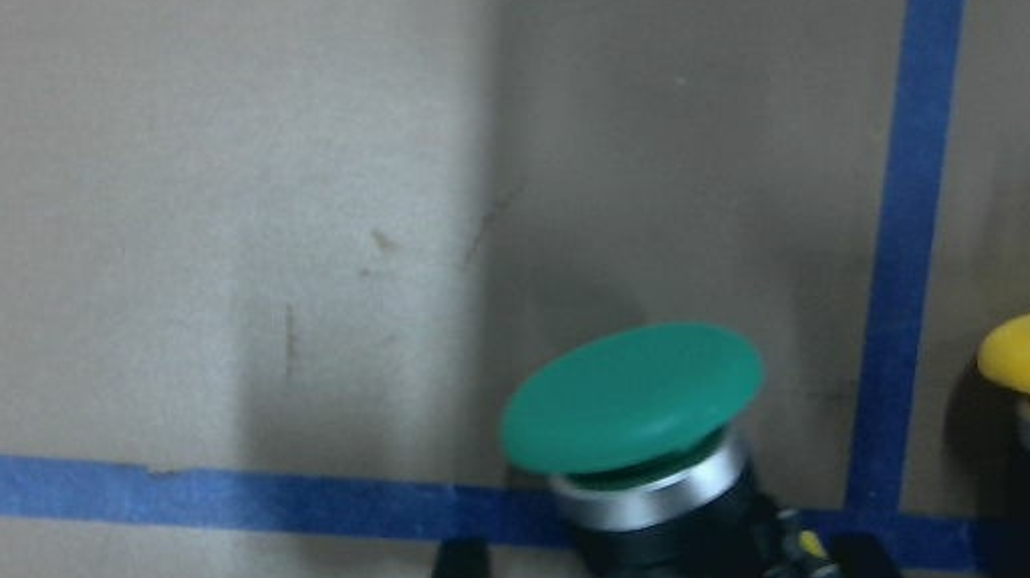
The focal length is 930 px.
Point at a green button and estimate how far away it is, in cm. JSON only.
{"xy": [637, 397], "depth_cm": 12.7}
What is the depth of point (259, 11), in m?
0.14
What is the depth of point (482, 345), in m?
0.15
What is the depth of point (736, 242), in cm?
15.6
